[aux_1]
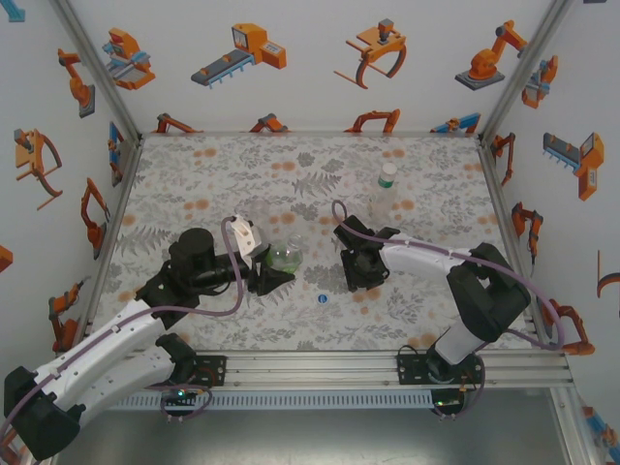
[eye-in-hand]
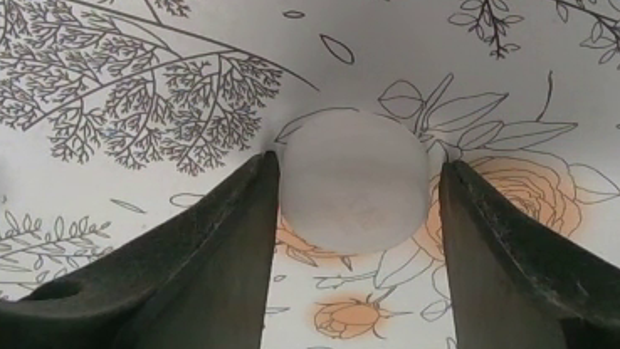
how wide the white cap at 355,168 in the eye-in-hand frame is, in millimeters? approximately 32 mm
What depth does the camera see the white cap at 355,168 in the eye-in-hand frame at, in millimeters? approximately 138 mm
